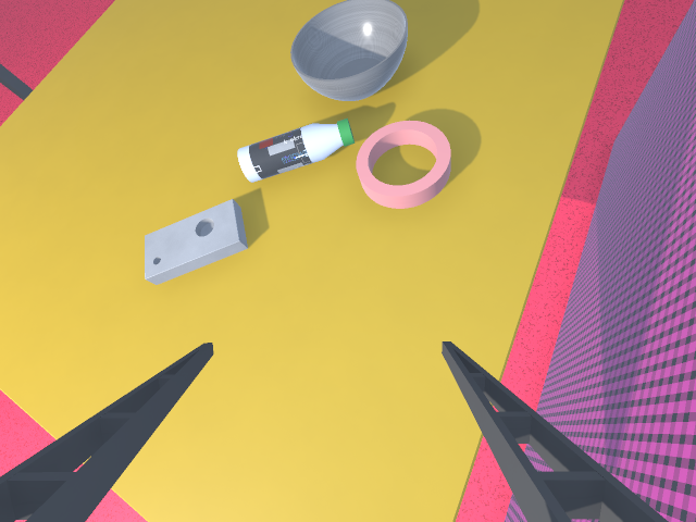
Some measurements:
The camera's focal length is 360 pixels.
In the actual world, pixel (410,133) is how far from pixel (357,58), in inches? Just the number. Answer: 7.2
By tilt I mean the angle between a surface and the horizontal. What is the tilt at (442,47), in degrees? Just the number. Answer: 0
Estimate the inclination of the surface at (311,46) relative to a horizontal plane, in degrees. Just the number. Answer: 68
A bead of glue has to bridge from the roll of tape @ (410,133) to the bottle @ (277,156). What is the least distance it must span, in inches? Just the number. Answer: 0.6
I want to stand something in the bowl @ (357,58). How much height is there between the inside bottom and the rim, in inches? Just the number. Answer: 2.4
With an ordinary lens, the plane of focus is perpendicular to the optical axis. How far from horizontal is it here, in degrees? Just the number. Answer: 29
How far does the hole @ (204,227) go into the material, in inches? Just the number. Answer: 0.4
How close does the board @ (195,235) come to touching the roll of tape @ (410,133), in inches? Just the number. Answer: 6.0
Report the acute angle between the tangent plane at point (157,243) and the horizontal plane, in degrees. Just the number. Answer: 0
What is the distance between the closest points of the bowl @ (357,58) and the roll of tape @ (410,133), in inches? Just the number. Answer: 2.2
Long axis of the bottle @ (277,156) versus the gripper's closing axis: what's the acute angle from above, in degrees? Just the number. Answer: 10
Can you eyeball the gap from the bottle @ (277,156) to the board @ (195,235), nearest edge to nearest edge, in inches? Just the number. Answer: 1.2
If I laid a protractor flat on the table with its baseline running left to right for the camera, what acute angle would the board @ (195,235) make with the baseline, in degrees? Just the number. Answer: 16
